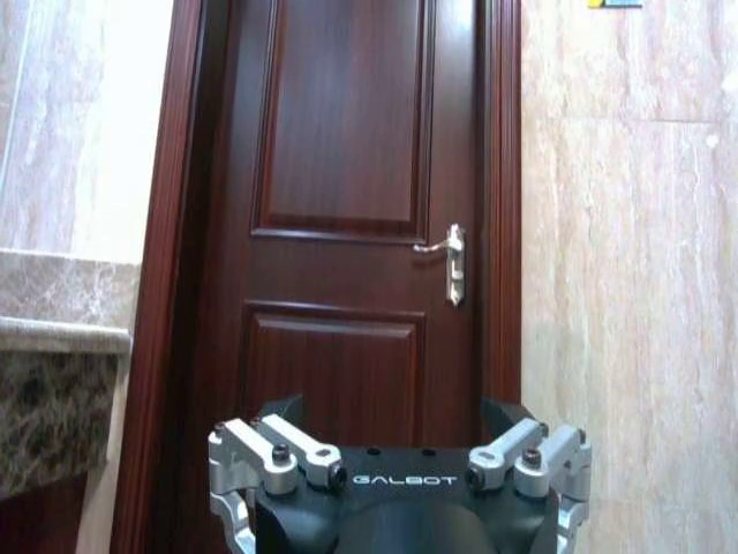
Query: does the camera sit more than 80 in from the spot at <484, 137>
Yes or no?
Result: No.
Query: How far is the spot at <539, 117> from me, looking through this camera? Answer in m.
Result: Roughly 0.828 m.
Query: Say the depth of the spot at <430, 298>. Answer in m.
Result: Roughly 0.889 m.
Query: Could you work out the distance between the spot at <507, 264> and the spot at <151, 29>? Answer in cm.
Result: Roughly 94.5 cm.
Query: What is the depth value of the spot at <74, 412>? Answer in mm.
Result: Roughly 692 mm.
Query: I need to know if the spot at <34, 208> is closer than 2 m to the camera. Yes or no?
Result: Yes.
